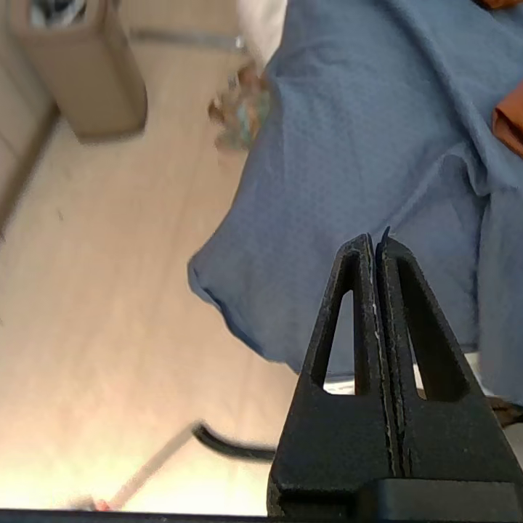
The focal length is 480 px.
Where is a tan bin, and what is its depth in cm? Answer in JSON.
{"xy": [80, 55], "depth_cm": 92.5}
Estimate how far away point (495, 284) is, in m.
0.353
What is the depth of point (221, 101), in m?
1.181
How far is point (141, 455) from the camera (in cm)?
80.1
